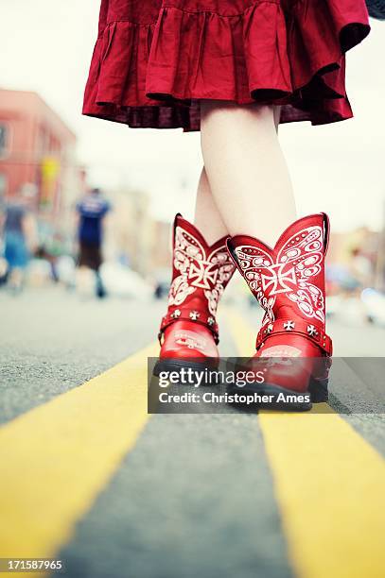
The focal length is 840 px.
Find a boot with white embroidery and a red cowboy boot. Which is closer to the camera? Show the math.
Boot with white embroidery: at (194, 299), depth ≈ 140.8 cm
Red cowboy boot: at (289, 306), depth ≈ 126.3 cm
Compare the depths: 126.3 < 140.8
Closer to the camera: red cowboy boot
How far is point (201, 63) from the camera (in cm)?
130.3
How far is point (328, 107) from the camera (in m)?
1.471
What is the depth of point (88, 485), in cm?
90.0
